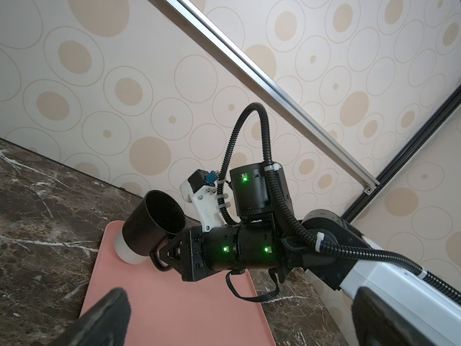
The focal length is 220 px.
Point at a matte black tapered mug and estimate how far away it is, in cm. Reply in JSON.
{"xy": [145, 229], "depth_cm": 36.4}
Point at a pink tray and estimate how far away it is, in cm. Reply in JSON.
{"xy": [196, 330], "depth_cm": 39.8}
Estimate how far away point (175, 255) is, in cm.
36.1
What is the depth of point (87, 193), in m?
0.489
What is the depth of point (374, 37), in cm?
62.0
